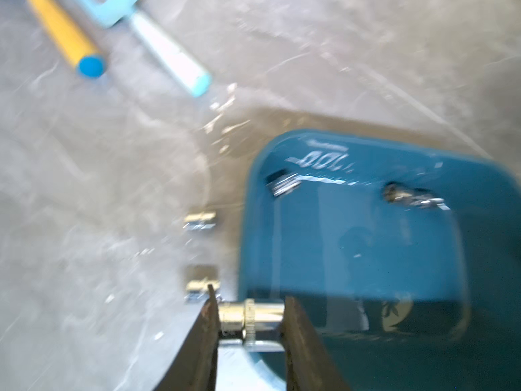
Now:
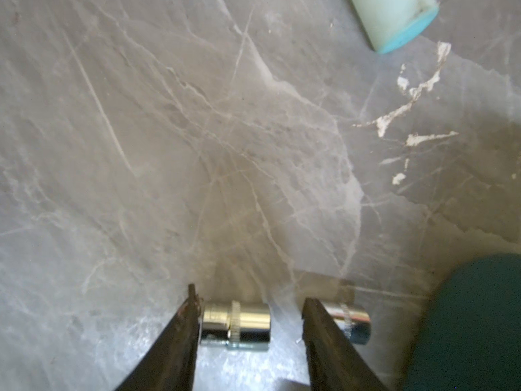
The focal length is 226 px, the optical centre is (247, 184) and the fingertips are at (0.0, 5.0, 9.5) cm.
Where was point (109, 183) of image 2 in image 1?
[72, 188]
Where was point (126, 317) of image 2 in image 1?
[90, 252]
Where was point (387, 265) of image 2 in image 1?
[229, 191]
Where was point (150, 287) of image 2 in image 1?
[102, 233]
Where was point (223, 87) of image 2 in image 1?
[125, 129]
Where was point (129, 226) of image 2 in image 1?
[85, 206]
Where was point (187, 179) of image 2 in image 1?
[113, 176]
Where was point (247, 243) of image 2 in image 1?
[151, 198]
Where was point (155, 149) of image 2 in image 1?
[94, 166]
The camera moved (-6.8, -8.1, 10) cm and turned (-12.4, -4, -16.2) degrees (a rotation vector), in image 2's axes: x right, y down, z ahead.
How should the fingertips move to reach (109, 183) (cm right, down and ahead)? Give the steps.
In image 1: (72, 188)
Lens distortion: small
Corrected for the turn = (72, 188) rotated by (12.4, 4, 16.2) degrees = (102, 93)
Shift in y = 93 − 183 = -90 px
Pixels from centre = 93 − 184 = -91 px
Depth = (focal length × move down − pixels from centre × move ahead) / shift = (226 × (-8.1) − (-91) × 10) / (-90) = (-1830.6 − (-910)) / (-90) = -920.6 / (-90) = 10.2 cm
Right of the camera = (x − centre x) × depth / focal length = (109 − 247) × 10.2 / 226 = -6.2 cm
Down from the camera = (y − centre y) × depth / focal length = (183 − 184) × 10.2 / 226 = 0.0 cm
Offset = (right, down, depth) − fingertips = (-6.2, 0.0, 10.2) − (0.0, 5.0, 9.5) = (-6.2, -5.0, 0.7) cm
Between the fingers? no
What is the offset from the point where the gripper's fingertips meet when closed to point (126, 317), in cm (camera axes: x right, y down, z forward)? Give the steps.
In image 1: (90, 252)
Lens distortion: small
Corrected for the turn = (90, 252) rotated by (12.4, 4, 16.2) degrees = (110, 159)
Shift in y = 159 − 317 = -158 px
Pixels from centre = 159 − 184 = -25 px
Depth = (focal length × move down − pixels from centre × move ahead) / shift = (226 × (-8.1) − (-25) × 10) / (-158) = (-1830.6 − (-250)) / (-158) = -1580.6 / (-158) = 10.0 cm
Right of the camera ≈ -5.4 cm
Down from the camera ≈ 5.5 cm
Offset = (right, down, depth) − fingertips = (-5.4, 5.5, 10.0) − (0.0, 5.0, 9.5) = (-5.4, 0.5, 0.5) cm
Between the fingers? no
